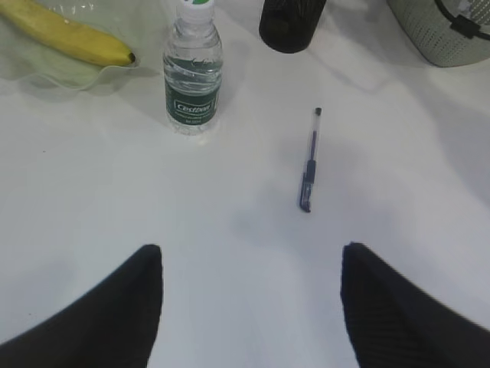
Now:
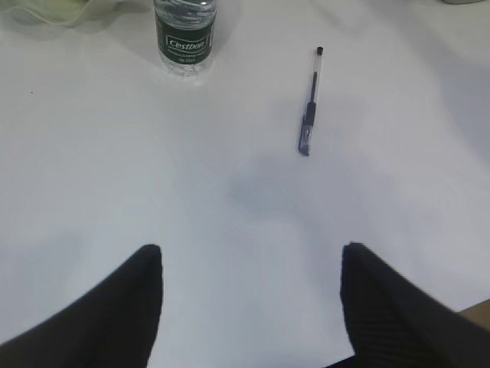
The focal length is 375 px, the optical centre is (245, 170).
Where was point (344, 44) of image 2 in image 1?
[342, 105]
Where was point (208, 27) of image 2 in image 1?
[214, 93]
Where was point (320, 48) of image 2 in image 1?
[318, 109]
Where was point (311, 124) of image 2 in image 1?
[312, 181]
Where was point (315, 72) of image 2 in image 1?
[314, 131]
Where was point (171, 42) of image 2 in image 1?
[179, 106]
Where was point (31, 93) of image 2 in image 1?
[43, 152]
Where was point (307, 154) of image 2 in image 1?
[308, 210]
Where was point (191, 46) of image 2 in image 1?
[197, 109]
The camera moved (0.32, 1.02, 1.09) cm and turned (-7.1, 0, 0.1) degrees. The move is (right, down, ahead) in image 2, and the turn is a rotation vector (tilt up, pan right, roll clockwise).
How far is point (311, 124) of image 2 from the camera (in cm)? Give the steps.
Match in image 1: (312, 181)
Lens distortion: small
Corrected for the turn = (312, 181) rotated by (7.1, 0, -0.1) degrees = (312, 134)
Shift in y = 134 − 124 = 10 px
Pixels from centre = 134 − 170 = -36 px
Depth = (focal length × move down − pixels from centre × move ahead) ÷ shift = (375 × 1.02 − (-36) × 1.09) ÷ 10 = (382.5 − (-39.24)) ÷ 10 = 421.74 ÷ 10 = 42.2 cm
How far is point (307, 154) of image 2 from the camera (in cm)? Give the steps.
Match in image 1: (308, 210)
Lens distortion: small
Corrected for the turn = (308, 210) rotated by (7.1, 0, -0.1) degrees = (308, 163)
Shift in y = 163 − 154 = 9 px, too small to triangulate
Depth by eye ≈ 41.6 cm
